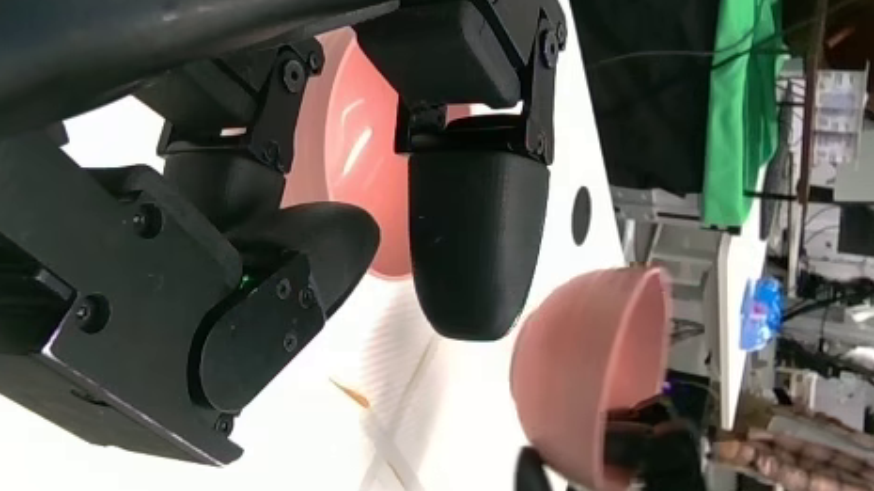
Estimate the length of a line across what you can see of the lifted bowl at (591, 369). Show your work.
Physical size ≈ 9.9 cm
Edge pixels: (570, 480), (604, 270)
Size in pixels = √((604 - 570)² + (480 - 270)²) = 213 px
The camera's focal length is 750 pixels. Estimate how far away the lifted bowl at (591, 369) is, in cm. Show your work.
Distance from the camera = focal length · physical size / size in pixels = 750 · 9.9 / 213 = 34.9 cm
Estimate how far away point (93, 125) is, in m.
0.242
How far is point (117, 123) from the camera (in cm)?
25.0
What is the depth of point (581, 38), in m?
0.994
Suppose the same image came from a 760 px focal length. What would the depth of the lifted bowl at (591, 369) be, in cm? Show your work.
Distance from the camera = focal length · physical size / size in pixels = 760 · 9.9 / 213 = 35.3 cm
